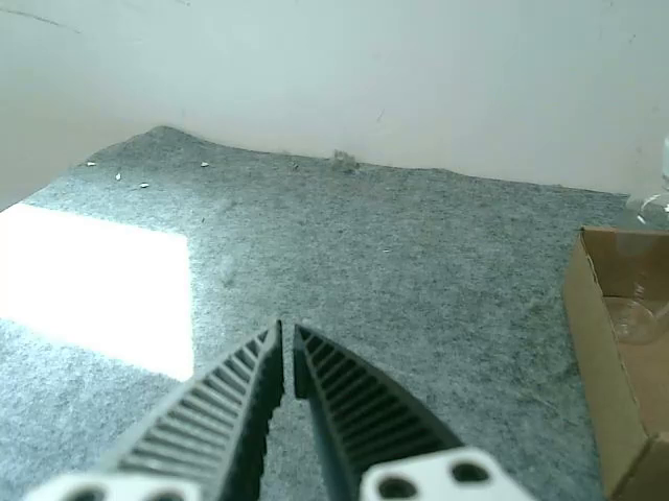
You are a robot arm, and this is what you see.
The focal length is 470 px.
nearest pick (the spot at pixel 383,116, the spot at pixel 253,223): The spot at pixel 253,223.
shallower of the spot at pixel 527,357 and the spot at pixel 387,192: The spot at pixel 527,357.
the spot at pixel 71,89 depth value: 72.3 centimeters.
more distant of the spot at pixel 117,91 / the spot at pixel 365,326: The spot at pixel 117,91.
